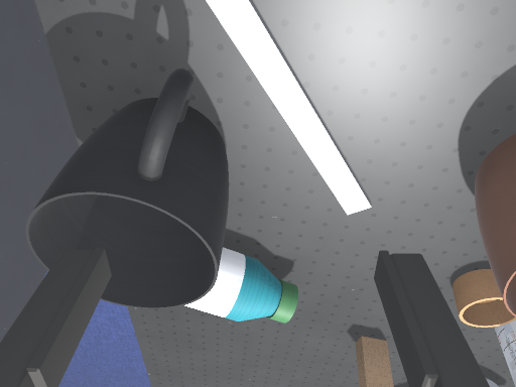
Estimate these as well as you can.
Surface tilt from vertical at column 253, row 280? approx. 16°
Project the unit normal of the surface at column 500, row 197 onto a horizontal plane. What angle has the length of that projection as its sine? approx. 85°
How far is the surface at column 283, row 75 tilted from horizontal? approx. 0°
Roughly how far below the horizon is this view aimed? approx. 45°
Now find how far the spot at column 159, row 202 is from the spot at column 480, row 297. approx. 24.1 centimeters
